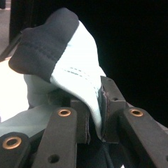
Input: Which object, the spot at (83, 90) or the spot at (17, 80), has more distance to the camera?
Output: spot at (17, 80)
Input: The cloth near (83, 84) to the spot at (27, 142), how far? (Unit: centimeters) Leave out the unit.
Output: 4.4
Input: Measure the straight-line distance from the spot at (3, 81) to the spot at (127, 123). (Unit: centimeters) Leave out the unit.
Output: 40.5
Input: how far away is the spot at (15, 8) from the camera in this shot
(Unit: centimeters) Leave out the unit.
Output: 120.2
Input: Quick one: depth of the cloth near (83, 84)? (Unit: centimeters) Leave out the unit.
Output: 8.9
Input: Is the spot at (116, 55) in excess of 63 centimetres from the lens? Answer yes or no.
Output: Yes
